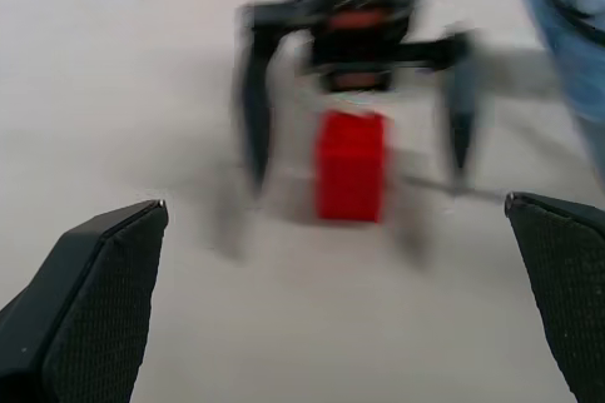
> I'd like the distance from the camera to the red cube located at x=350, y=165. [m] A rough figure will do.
0.20 m or so.
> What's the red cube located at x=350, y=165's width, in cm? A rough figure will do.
About 3 cm.
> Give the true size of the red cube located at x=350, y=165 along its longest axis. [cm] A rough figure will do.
It measures roughly 5 cm.
